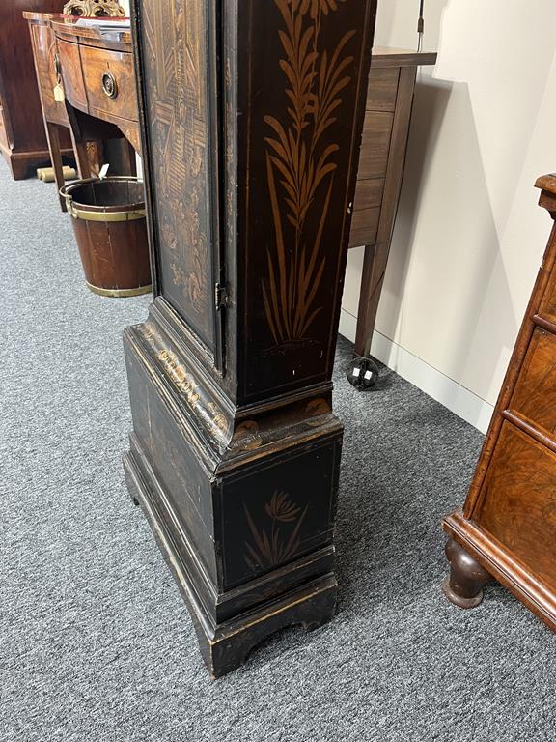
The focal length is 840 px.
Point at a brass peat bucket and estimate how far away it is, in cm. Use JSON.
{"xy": [111, 234], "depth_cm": 234.7}
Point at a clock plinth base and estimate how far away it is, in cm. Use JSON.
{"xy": [247, 623], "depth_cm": 142.2}
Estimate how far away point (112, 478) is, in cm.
178.7
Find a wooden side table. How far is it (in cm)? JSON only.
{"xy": [381, 172], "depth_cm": 183.5}
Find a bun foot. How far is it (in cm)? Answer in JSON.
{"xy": [463, 577], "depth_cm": 152.6}
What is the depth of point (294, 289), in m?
1.256
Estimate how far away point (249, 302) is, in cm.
123.2
